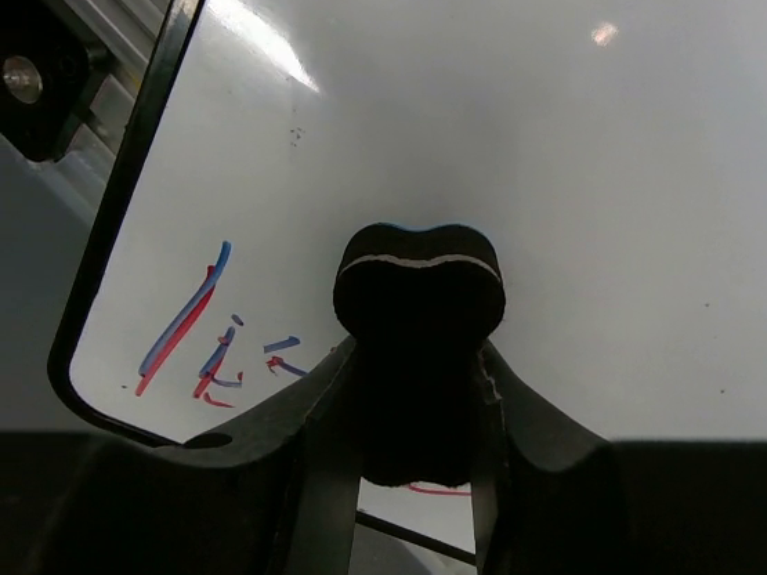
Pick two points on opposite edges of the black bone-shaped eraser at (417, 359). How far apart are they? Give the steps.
Physical size ≈ 6.6 cm
Opposite edges: (416, 479), (420, 230)
Size in the image = √((420 - 416)² + (479 - 230)²) = 249 px
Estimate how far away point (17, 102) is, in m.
0.245
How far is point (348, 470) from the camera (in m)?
0.103
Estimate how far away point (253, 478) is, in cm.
5.3
